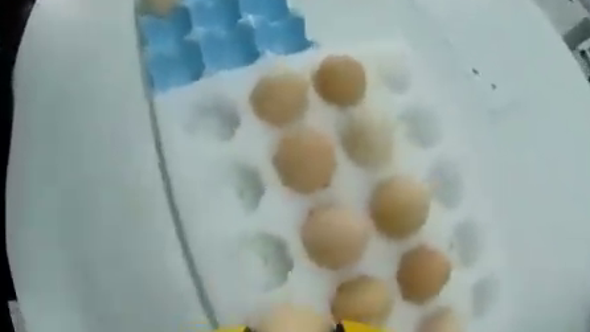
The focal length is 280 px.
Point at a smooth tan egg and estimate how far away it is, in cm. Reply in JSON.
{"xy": [336, 233], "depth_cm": 16.9}
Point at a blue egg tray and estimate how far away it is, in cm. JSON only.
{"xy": [233, 17], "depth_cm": 21.2}
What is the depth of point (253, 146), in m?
0.18
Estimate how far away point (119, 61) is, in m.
0.22
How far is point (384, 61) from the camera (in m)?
0.22
